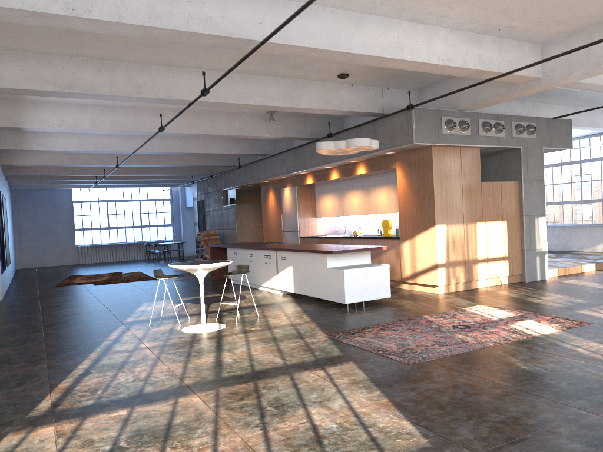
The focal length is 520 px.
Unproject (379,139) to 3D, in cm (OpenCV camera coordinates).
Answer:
(107, -187, 999)

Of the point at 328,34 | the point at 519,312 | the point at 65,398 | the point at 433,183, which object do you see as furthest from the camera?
the point at 433,183

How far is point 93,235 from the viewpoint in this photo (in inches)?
986

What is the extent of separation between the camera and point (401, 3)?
615 cm

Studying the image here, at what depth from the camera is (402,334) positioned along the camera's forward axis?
6.39 meters

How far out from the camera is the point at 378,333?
21.3 feet

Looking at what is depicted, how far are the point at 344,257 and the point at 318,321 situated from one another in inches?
67.4

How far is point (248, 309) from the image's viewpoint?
889cm

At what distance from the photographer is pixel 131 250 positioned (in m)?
25.6

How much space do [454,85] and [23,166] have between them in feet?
47.3

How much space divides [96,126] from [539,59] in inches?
320

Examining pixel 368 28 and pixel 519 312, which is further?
pixel 519 312

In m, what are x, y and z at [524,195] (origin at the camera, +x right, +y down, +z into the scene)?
(4.03, -0.84, 10.47)

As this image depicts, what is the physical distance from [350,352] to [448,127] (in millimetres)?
5276

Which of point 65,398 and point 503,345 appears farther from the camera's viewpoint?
point 503,345

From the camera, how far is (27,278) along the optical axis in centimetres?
1781

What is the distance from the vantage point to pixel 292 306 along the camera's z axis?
8.96 m

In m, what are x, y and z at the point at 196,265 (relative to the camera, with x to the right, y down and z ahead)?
(-1.71, 0.37, 7.03)

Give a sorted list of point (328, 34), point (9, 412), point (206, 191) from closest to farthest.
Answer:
point (9, 412), point (328, 34), point (206, 191)

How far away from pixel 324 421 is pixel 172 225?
80.2 ft

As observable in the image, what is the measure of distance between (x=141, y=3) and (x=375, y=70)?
465cm

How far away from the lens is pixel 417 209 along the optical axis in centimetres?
987
